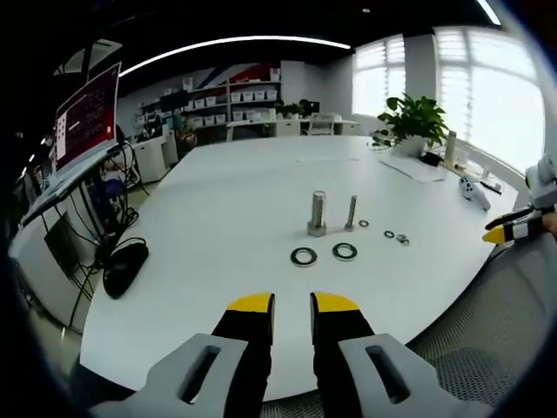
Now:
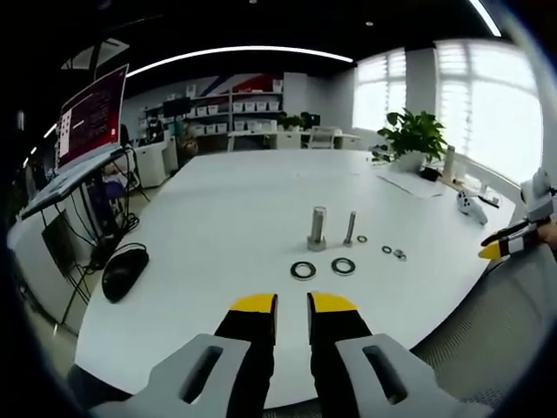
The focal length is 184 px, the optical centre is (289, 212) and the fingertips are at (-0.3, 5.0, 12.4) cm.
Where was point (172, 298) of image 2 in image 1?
[172, 292]
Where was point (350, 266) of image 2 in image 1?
[352, 252]
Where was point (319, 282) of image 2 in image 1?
[320, 268]
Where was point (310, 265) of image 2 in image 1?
[311, 251]
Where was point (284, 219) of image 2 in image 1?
[283, 205]
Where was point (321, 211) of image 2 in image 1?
[321, 195]
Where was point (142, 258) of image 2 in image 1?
[141, 252]
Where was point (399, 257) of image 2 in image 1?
[402, 242]
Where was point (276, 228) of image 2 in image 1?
[275, 215]
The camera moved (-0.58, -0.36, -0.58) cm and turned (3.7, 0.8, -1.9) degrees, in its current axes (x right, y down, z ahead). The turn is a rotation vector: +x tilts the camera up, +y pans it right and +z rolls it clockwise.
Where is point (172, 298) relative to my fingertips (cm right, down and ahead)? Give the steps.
Same point in image 1: (172, 292)
Lens distortion: noticeable, but triangulation still works here
With the camera's turn undone = (172, 292) rotated by (-3.7, -0.8, 1.9) degrees = (162, 303)
Disparity in x = 162 − 172 = -10 px
Pixels from centre = 162 − 289 = -127 px
Depth = (focal length × move right − pixels from centre × move ahead) / disparity = (184 × (-0.58) − (-127) × (-0.58)) / (-10) = (-106.72 − 73.66) / (-10) = -180.38 / (-10) = 18.0 cm
Right of the camera ≈ -14.7 cm
Down from the camera ≈ 10.8 cm
From the fingertips = (right, down, depth) − fingertips = (-14.7, 10.8, 18.0) − (-0.3, 5.0, 12.4) = (-14.4, 5.8, 5.6) cm
Between the fingers? no
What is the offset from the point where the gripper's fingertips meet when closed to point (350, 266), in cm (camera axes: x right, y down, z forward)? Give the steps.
Same point in image 1: (352, 252)
Lens distortion: small
With the camera's turn undone = (352, 252) rotated by (-3.7, -0.8, 1.9) degrees = (349, 266)
Disparity in x = 349 − 350 = -1 px, too small to triangulate
Depth by eye ≈ 25.7 cm
Right of the camera ≈ 9.2 cm
Down from the camera ≈ 8.2 cm
From the fingertips = (right, down, depth) − fingertips = (9.2, 8.2, 25.7) − (-0.3, 5.0, 12.4) = (9.5, 3.2, 13.3) cm
Between the fingers? no
